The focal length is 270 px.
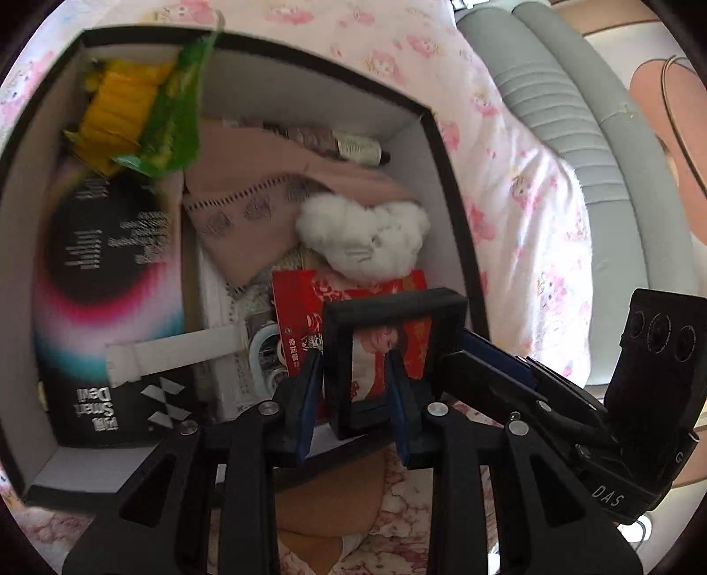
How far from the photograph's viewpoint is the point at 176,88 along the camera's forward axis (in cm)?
8.9

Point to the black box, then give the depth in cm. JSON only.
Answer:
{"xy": [446, 176], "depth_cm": 20.5}

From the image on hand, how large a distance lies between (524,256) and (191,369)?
43.1 centimetres

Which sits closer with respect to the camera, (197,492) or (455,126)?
(197,492)

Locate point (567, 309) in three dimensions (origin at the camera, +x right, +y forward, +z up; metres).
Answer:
(0.376, 0.362, -0.035)

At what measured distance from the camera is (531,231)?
364mm

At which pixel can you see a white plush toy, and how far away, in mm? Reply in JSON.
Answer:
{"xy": [362, 238], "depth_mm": 159}

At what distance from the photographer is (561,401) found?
11.6cm

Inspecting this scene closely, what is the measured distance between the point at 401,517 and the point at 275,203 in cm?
27.2

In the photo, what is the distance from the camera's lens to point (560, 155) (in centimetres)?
51.6

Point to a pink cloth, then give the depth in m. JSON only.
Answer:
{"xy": [264, 198], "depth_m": 0.155}

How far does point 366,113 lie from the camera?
202 millimetres

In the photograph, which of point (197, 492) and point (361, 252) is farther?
point (361, 252)

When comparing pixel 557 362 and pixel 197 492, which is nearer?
pixel 197 492

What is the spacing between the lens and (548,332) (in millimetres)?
345

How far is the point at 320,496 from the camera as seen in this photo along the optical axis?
176 mm

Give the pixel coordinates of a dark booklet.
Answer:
[111,238]

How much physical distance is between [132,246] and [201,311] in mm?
56

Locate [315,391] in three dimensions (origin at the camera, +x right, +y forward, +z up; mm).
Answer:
(-14, 100, -40)

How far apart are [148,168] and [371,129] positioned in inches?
8.05

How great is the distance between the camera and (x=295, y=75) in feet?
0.47
